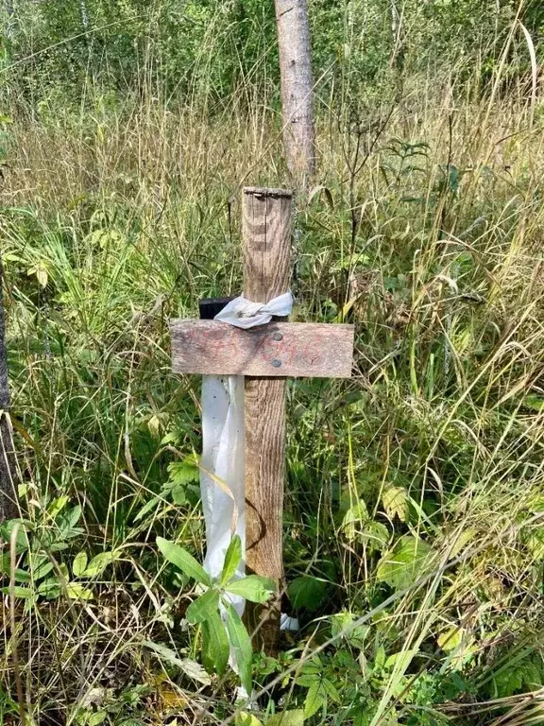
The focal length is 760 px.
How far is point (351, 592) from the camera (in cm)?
156.8
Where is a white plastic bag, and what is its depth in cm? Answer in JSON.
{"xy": [229, 442], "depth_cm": 134.1}
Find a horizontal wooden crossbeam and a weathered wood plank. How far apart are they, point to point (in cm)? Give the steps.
Horizontal wooden crossbeam: at (263, 350), depth ≈ 123.8 cm
Weathered wood plank: at (264, 405), depth ≈ 128.8 cm
Offset in the image plane ≈ 9.1 cm
Depth offset = 128.8 - 123.8 = 5.0 cm
Distance = √(offset in the image plane² + depth offset²) = √(9.1² + 5.0²) = 10.4 cm
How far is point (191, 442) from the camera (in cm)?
173.5
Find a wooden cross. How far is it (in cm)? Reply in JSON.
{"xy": [265, 377], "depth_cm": 127.0}
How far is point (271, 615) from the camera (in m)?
1.406
